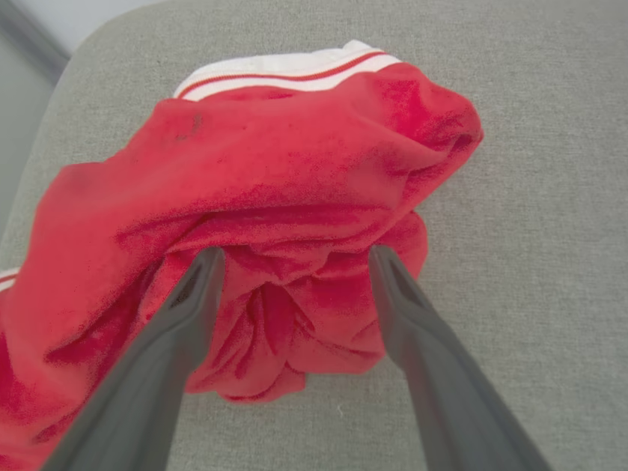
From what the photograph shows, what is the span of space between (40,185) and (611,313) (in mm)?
322

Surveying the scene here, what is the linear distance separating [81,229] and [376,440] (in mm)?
143

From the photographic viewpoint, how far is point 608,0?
9.43 inches

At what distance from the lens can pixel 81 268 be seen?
9.6 cm

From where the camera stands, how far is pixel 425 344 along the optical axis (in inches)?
2.81

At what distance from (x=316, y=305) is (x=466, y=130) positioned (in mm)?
99

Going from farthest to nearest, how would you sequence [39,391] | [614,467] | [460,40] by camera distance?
[460,40]
[614,467]
[39,391]

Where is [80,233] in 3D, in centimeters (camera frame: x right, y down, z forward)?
(-6.2, -0.1, 9.6)

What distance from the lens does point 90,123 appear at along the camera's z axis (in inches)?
9.09

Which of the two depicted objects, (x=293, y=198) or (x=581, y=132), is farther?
(x=581, y=132)

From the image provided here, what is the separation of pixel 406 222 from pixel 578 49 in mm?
170

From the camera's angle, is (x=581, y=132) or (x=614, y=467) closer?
(x=614, y=467)

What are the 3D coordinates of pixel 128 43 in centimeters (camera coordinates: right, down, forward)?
(-13.5, -13.9, 25.8)

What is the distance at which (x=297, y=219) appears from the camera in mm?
118

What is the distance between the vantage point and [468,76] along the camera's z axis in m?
0.217

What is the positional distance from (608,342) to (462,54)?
0.177 m

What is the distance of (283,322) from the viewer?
5.75 inches

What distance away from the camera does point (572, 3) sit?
239 mm

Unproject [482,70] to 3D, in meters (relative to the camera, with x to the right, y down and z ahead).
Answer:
(0.102, -0.100, 0.218)

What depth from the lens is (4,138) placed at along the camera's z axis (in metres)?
0.480

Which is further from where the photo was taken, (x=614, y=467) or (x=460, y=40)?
(x=460, y=40)

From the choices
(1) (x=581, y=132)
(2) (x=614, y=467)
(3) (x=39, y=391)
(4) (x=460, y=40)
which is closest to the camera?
(3) (x=39, y=391)

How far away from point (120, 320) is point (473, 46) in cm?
24.3
